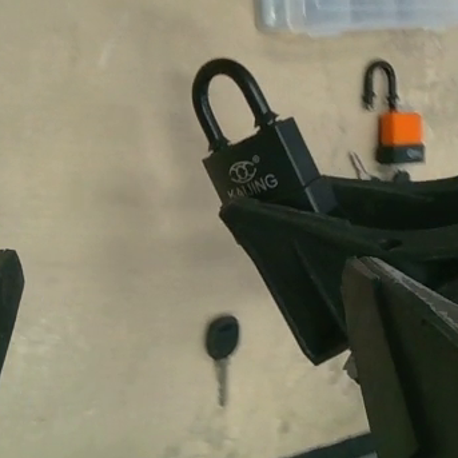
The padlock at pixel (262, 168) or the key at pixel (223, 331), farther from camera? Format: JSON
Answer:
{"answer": "key"}
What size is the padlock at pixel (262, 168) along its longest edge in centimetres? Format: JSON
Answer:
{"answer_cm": 7.6}
